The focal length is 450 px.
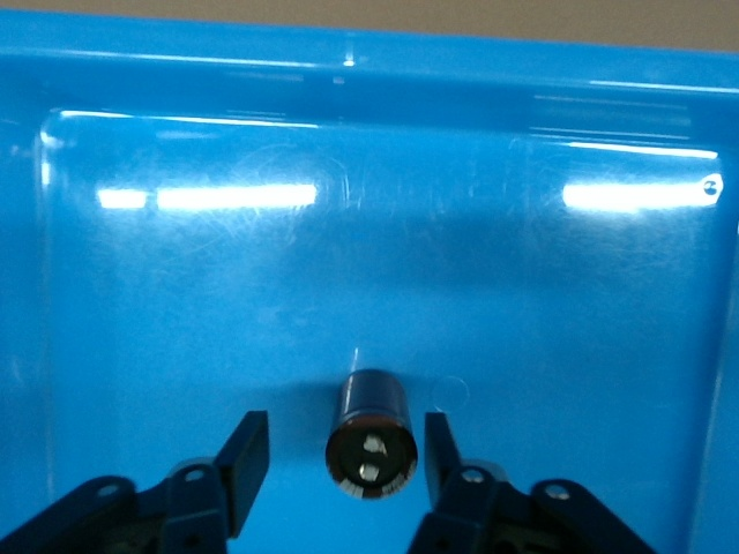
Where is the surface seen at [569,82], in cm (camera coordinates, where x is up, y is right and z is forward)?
(6.8, 6.7, 15.1)

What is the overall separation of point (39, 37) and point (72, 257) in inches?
3.14

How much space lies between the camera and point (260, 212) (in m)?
0.18

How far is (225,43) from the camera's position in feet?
0.48

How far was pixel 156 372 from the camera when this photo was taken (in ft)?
0.62

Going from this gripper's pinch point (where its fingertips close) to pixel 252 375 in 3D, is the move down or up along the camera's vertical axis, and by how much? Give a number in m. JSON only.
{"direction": "up", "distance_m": 0.023}

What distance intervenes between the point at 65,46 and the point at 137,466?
166 millimetres

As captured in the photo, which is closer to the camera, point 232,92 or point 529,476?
point 232,92

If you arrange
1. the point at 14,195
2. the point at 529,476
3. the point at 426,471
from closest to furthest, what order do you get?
the point at 426,471 → the point at 14,195 → the point at 529,476

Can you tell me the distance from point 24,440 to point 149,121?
0.460 ft

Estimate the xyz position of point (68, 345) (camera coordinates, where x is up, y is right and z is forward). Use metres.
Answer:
(-0.027, -0.128, 0.186)

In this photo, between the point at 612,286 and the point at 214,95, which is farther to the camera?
the point at 612,286

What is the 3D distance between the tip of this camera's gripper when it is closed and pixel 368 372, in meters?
0.03

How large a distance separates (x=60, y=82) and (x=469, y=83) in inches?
5.80

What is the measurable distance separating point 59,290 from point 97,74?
0.285 feet

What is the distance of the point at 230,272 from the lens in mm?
183

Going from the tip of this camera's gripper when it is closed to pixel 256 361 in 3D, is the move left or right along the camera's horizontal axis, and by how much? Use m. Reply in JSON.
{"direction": "left", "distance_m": 0.039}

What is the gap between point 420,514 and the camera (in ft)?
0.65

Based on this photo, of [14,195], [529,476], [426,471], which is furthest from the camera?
[529,476]

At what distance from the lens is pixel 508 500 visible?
0.368 ft

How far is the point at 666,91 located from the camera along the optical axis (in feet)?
0.49

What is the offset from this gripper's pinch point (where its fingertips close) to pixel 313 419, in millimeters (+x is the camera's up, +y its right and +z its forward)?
(3, -15, 28)

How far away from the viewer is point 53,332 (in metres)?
0.18

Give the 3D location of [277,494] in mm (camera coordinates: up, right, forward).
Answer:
(-94, -42, 196)

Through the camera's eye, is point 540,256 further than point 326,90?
Yes

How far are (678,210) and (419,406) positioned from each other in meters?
0.13

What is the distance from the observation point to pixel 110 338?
0.609 ft
